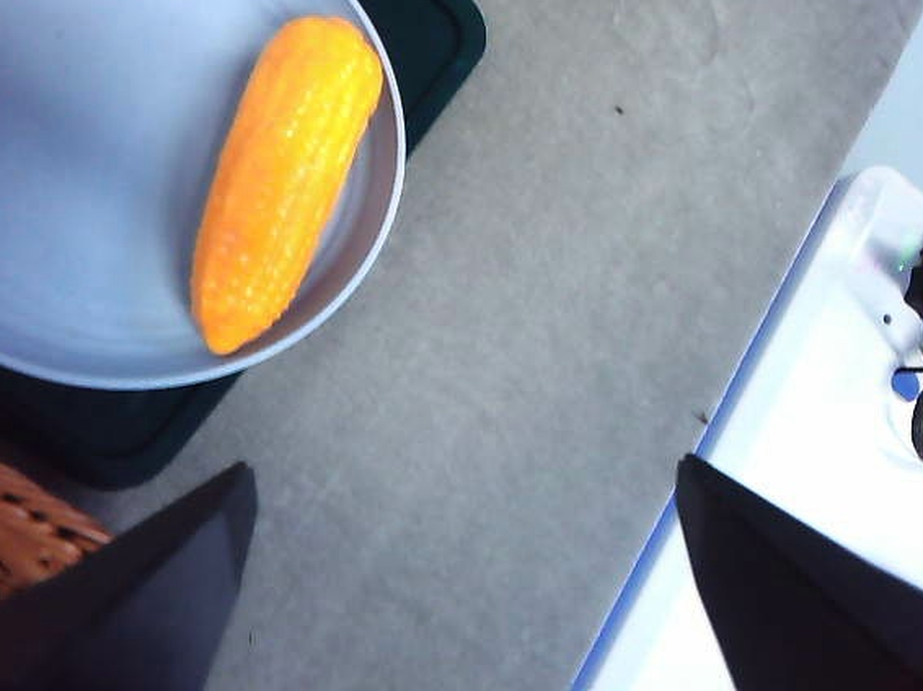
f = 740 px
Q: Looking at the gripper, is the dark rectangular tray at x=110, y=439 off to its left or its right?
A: left
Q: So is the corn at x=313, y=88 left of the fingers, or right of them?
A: left
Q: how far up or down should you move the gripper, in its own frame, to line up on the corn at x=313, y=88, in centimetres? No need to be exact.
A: 5 up
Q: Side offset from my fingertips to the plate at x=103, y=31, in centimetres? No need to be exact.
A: 15 left
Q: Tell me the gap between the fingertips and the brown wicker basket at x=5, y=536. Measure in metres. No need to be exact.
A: 0.18
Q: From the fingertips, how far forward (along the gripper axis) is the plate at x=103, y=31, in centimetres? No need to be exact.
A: 22
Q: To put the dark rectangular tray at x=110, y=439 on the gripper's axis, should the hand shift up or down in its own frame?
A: down
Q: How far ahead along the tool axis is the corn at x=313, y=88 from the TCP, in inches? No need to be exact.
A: 7
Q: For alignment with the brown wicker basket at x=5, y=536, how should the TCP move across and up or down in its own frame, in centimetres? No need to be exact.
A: 14 left, 8 down
